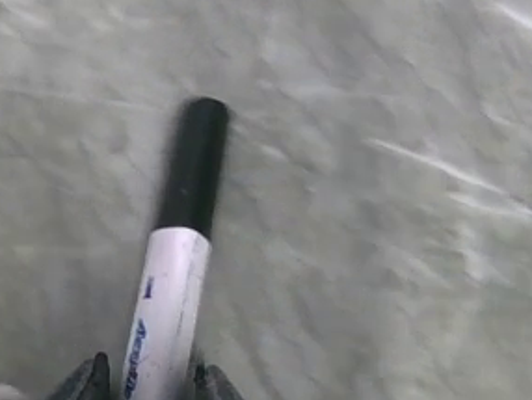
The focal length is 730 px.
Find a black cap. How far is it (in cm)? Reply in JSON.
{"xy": [201, 138], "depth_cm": 16.2}
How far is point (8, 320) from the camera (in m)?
0.158
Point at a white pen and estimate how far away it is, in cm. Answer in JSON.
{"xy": [155, 380], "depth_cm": 14.8}
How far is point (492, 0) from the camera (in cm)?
17.4
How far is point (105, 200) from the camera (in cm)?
16.3
